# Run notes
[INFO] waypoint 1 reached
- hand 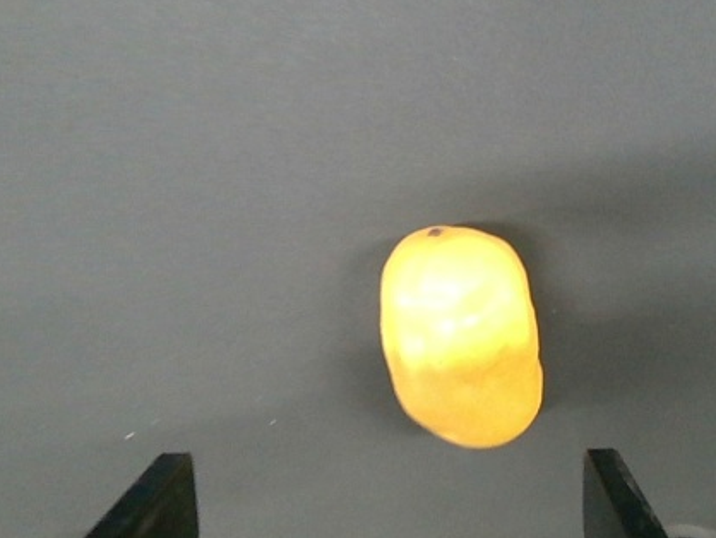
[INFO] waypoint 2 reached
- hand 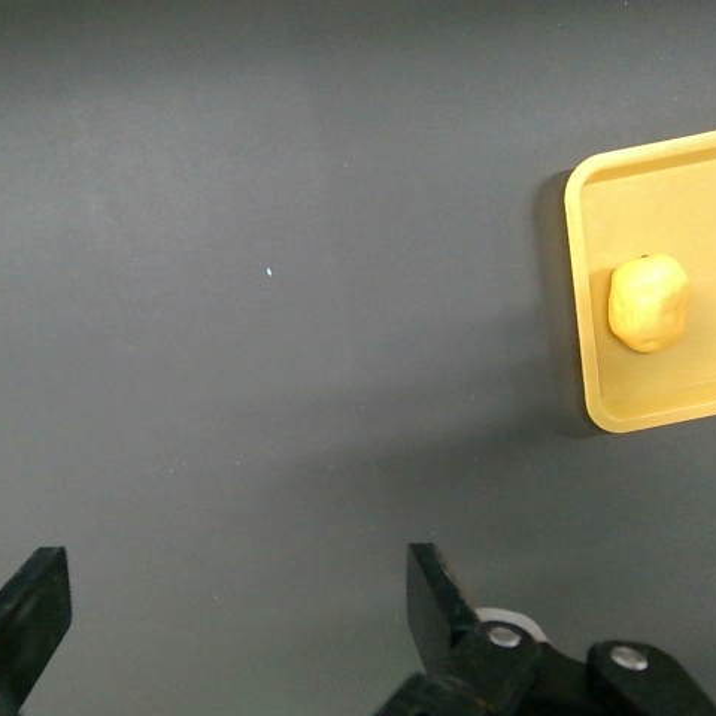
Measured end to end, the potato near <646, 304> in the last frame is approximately 9.0 centimetres.
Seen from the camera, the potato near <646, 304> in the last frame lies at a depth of 51.4 centimetres.
